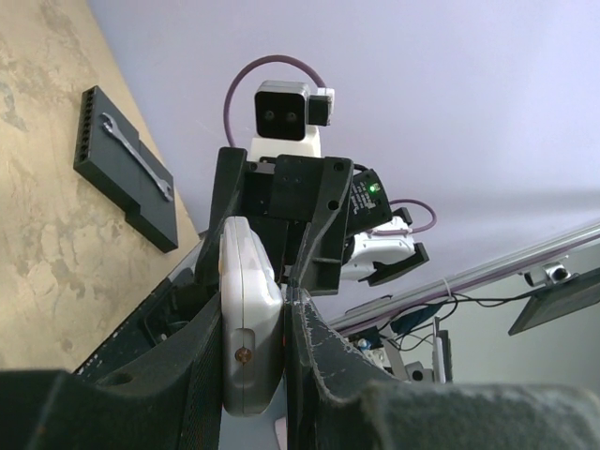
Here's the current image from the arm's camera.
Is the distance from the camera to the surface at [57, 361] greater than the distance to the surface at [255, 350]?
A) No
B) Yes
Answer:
B) Yes
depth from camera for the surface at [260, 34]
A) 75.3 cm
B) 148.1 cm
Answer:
A) 75.3 cm
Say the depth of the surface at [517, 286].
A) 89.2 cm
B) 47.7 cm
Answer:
A) 89.2 cm
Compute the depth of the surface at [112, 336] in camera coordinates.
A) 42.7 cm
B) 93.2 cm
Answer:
A) 42.7 cm
